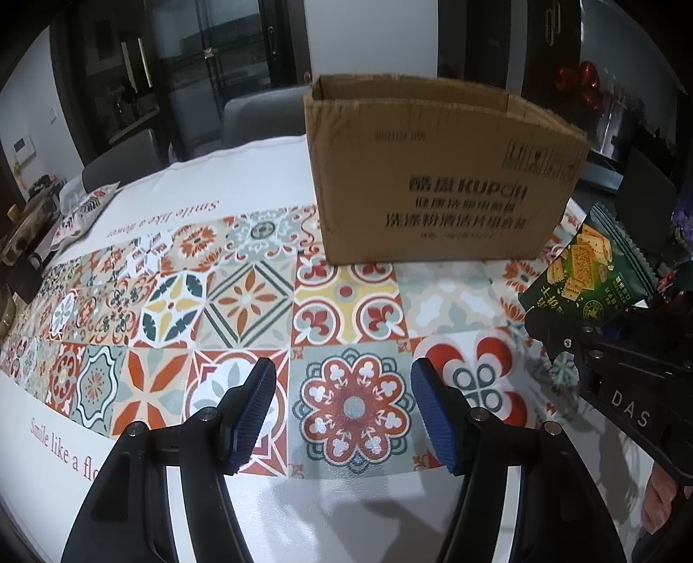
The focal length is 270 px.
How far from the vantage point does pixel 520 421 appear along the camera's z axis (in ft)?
0.48

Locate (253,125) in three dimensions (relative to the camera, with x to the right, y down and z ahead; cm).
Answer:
(-20.9, -39.3, 50.4)

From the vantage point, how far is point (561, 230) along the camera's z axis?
271 millimetres

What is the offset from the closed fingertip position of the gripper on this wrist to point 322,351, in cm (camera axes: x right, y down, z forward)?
(-1.6, 0.8, 6.7)

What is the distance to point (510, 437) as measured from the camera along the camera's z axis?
0.07 meters

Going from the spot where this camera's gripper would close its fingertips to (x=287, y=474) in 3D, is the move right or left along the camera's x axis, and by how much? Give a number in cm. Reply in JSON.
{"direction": "left", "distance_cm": 3.6}

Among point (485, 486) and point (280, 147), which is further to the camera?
point (280, 147)

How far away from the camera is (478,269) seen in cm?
23.6

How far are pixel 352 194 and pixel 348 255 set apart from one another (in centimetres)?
6.6

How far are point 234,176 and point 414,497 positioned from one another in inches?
19.15

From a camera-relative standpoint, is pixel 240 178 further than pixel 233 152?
No

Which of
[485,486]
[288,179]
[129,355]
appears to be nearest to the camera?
[485,486]

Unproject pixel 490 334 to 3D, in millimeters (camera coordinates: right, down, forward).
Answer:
(121, 33, 194)

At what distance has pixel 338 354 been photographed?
0.20 meters

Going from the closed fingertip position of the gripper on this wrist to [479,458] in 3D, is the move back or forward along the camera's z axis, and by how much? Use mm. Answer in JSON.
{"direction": "back", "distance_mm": 74}

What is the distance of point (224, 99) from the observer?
1017mm

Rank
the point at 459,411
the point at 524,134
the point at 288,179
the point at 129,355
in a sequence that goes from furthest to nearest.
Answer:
the point at 288,179 → the point at 129,355 → the point at 524,134 → the point at 459,411

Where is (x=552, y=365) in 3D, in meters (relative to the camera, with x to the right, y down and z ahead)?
(0.177, 0.060, 0.169)

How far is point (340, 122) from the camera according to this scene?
135 mm

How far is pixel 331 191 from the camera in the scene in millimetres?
178

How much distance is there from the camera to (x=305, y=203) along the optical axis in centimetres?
31.9

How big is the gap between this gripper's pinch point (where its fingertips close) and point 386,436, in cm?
7.0

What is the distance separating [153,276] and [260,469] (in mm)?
255

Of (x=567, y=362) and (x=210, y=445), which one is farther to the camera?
(x=567, y=362)

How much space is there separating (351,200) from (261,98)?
525 millimetres

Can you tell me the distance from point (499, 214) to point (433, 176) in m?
0.07

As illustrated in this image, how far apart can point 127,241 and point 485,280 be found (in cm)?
50.5
